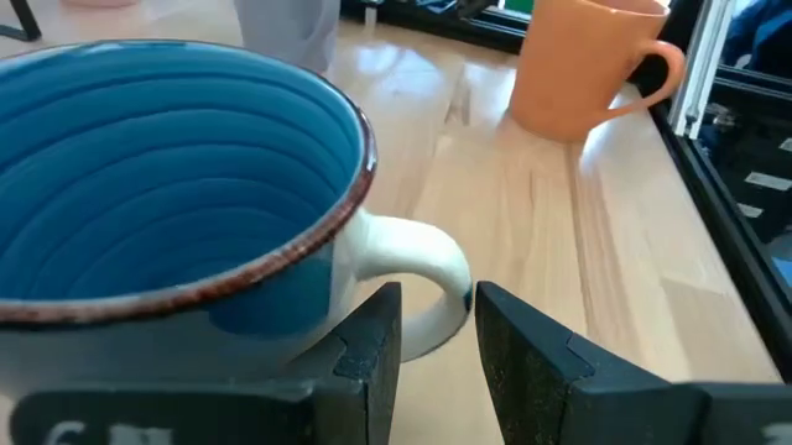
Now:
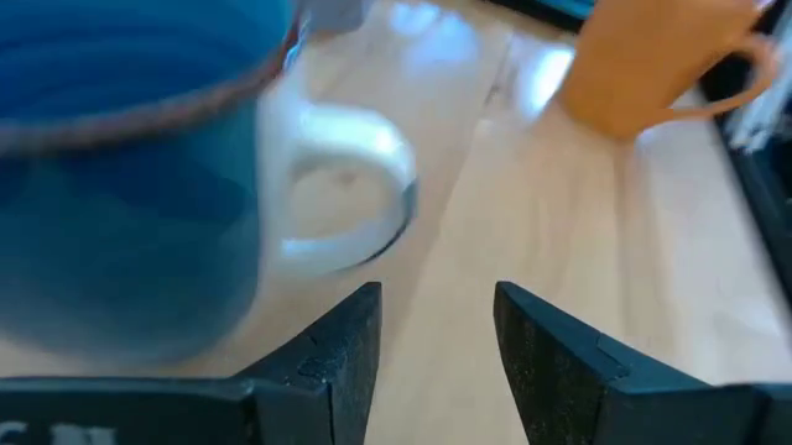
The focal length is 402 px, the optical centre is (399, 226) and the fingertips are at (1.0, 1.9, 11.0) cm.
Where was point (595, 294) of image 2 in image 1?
[557, 272]
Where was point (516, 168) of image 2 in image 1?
[476, 175]
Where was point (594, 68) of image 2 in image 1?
[535, 81]
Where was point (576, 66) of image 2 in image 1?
[519, 81]
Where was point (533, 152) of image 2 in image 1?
[492, 161]
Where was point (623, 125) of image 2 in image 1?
[569, 129]
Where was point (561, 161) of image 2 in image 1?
[517, 166]
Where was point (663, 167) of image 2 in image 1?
[610, 161]
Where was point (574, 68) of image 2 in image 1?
[518, 83]
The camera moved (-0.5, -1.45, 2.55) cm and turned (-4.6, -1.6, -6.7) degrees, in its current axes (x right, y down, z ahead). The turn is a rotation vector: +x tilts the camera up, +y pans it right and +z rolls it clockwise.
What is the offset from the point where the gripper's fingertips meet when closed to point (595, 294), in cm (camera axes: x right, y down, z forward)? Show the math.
Match in image 1: (557, 272)
Lens distortion: small
Corrected for the turn = (557, 272) rotated by (4.6, 1.6, 6.7) degrees = (564, 259)
Shift in y = 259 - 294 = -35 px
Pixels from centre = 259 - 226 = 33 px
Depth = (focal length × move down - pixels from centre × move ahead) / shift = (402 × (-1.45) - 33 × 2.55) / (-35) = (-582.9 - 84.15) / (-35) = -667.05 / (-35) = 19.1 cm
Right of the camera = (x - centre x) × depth / focal length = (595 - 399) × 19.1 / 402 = 9.3 cm
Down from the camera = (y - centre y) × depth / focal length = (294 - 226) × 19.1 / 402 = 3.2 cm
Offset = (right, down, depth) - fingertips = (9.3, 3.2, 19.1) - (1.0, 1.9, 11.0) = (8.3, 1.3, 8.1) cm
Would closing now pinch that exact spot? no
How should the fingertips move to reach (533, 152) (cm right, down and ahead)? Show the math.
Match in image 1: (492, 161)
Lens distortion: small, but there's too little parallax to triangulate reliably
Estimated depth ≈ 25.6 cm
Right of the camera = (x - centre x) × depth / focal length = (533 - 399) × 25.6 / 402 = 8.5 cm
Down from the camera = (y - centre y) × depth / focal length = (152 - 226) × 25.6 / 402 = -4.7 cm
Offset = (right, down, depth) - fingertips = (8.5, -4.7, 25.6) - (1.0, 1.9, 11.0) = (7.5, -6.6, 14.6) cm
Would closing now pinch that exact spot? no
